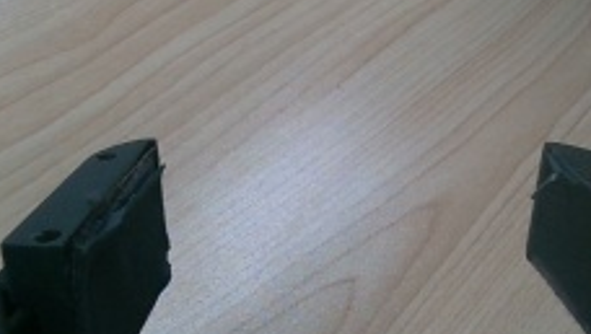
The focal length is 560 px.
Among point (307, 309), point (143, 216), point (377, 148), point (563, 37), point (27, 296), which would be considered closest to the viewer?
point (27, 296)

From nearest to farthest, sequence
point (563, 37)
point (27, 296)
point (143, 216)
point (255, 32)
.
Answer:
point (27, 296)
point (143, 216)
point (255, 32)
point (563, 37)

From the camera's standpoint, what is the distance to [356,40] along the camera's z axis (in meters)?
0.216

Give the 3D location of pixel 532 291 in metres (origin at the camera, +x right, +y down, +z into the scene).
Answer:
(0.073, 0.038, 0.168)

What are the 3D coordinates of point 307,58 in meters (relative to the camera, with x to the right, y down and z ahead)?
(0.004, -0.040, 0.207)

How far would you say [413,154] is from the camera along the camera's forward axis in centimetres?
19.0

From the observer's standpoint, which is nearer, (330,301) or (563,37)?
(330,301)

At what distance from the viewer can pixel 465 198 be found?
0.602ft

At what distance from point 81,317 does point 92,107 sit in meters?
0.121

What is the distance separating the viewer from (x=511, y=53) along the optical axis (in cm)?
22.4

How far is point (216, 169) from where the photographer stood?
6.96 inches

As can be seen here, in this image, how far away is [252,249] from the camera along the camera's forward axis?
0.164 metres

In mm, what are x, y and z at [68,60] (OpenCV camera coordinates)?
(-76, -35, 192)

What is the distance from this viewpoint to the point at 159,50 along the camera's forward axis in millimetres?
200

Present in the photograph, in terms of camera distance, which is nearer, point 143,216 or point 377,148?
point 143,216

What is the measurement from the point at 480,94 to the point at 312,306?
106 mm

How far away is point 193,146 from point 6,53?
7.1 centimetres

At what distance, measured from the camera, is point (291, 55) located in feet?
0.678

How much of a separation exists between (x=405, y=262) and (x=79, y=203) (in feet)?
0.361

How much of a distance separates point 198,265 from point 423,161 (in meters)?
0.082

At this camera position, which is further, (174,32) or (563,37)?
(563,37)

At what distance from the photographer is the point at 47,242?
0.073 m
